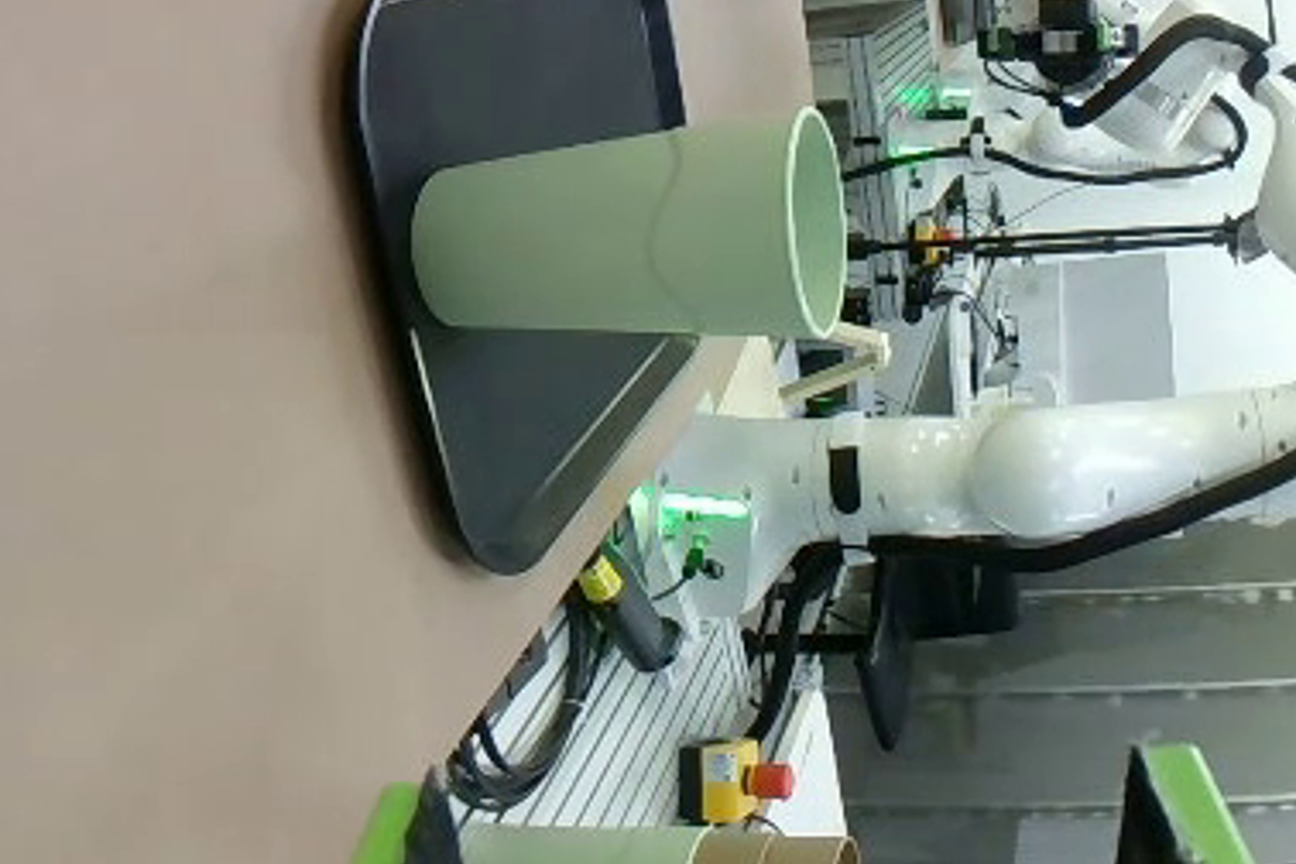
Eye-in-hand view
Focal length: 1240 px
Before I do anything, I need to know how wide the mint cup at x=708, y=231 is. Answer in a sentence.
The real width of the mint cup at x=708, y=231 is roughly 7.0 cm.
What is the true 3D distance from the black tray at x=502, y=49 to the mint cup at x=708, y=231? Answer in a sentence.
The Euclidean distance from the black tray at x=502, y=49 to the mint cup at x=708, y=231 measures 19.9 cm.
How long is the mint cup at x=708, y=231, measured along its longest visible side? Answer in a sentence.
The longest measurement of the mint cup at x=708, y=231 is around 16.9 cm.
